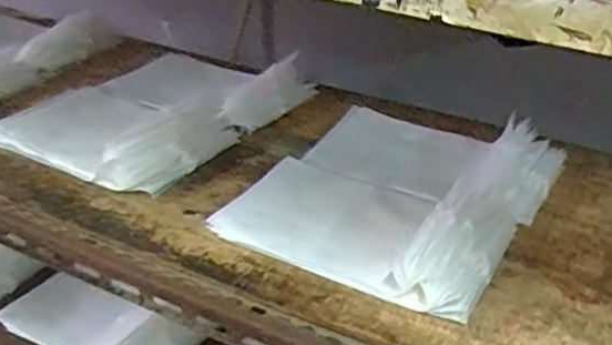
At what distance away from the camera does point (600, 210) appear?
801 millimetres

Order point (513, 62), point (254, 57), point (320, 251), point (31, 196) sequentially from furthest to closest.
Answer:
1. point (254, 57)
2. point (513, 62)
3. point (31, 196)
4. point (320, 251)

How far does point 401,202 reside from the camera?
0.80m

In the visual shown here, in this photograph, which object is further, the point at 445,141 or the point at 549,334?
the point at 445,141

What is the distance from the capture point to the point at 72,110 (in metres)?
1.01

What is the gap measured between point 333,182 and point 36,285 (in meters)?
0.59

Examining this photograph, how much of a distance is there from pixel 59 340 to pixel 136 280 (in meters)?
0.43

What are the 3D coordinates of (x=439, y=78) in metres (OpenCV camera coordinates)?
(0.209, -0.147, 1.103)

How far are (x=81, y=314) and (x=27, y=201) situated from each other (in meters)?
0.32

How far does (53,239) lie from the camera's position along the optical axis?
728mm

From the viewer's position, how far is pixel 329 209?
2.478 ft

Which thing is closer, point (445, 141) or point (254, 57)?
point (445, 141)

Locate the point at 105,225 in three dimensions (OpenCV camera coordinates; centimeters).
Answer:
(-20.9, 5.6, 73.7)

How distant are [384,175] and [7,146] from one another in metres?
0.48

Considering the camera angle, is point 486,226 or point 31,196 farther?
point 31,196

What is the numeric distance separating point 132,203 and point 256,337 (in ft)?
0.79

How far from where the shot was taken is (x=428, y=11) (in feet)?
1.41

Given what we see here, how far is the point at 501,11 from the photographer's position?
1.332 feet

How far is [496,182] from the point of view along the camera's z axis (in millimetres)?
770

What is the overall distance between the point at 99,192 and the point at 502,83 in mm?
641

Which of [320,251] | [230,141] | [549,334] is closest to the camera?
[549,334]

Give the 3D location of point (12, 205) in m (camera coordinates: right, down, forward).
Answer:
(-0.324, 0.037, 0.780)

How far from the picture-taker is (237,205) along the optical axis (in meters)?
0.75
